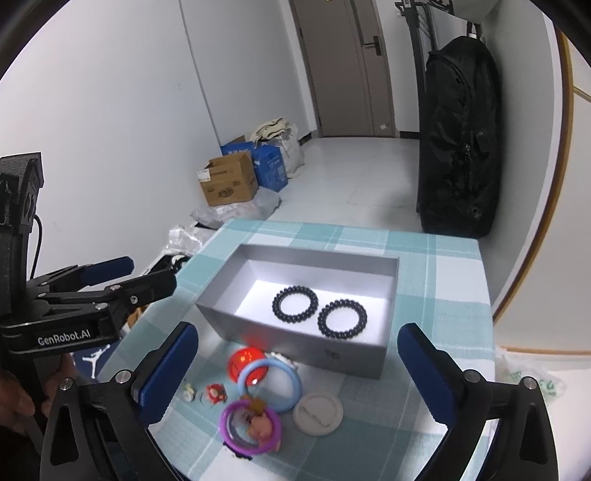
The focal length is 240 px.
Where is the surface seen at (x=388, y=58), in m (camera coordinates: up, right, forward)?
(1.721, 0.855, 1.644)

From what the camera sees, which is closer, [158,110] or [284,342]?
[284,342]

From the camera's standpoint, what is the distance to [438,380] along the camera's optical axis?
5.8 centimetres

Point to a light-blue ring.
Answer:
[271,383]

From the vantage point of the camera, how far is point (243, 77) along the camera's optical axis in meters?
1.41

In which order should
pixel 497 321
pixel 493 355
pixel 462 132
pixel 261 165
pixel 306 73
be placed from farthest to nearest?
pixel 306 73 → pixel 261 165 → pixel 497 321 → pixel 462 132 → pixel 493 355

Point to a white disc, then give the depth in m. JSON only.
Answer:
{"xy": [318, 412], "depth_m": 0.162}

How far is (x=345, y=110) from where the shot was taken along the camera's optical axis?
2200mm

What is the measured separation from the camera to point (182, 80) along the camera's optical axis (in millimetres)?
991

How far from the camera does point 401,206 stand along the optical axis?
1.15 meters

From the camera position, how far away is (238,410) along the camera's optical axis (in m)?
0.16

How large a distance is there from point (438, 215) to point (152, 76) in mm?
1315

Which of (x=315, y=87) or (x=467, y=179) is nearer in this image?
(x=467, y=179)

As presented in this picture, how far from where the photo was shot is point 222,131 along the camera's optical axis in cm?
135.6

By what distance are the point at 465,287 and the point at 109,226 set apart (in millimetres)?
1177

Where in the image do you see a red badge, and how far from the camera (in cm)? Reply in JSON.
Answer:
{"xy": [242, 360], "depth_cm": 21.4}

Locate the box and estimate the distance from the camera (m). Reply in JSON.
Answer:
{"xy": [293, 350], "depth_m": 0.192}

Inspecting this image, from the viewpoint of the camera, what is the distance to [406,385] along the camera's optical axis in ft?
0.54

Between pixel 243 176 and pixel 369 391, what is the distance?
1.12 metres

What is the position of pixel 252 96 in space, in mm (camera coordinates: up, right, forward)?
(1076, -324, 1543)

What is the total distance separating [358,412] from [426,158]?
1.481 feet
